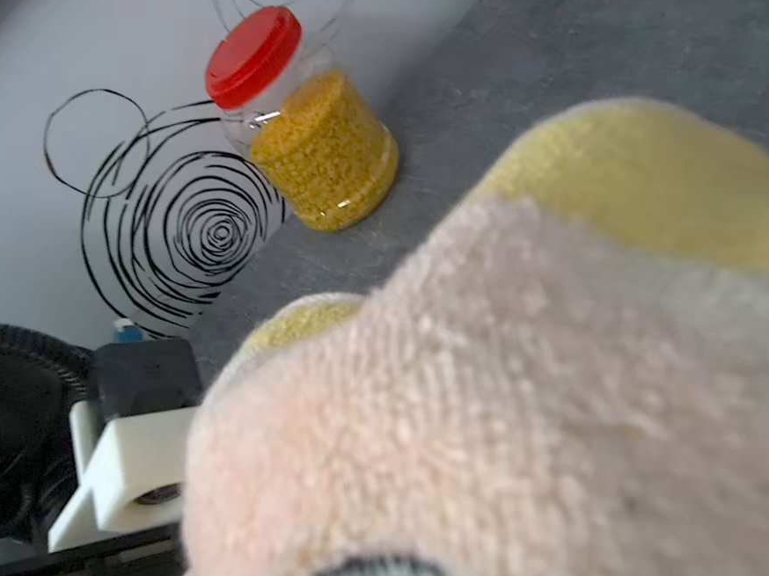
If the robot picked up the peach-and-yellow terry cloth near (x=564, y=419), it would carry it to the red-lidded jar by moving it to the left in the frame.
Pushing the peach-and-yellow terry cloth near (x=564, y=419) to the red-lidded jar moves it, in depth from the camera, farther
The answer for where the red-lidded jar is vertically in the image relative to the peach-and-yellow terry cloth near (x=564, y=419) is up.
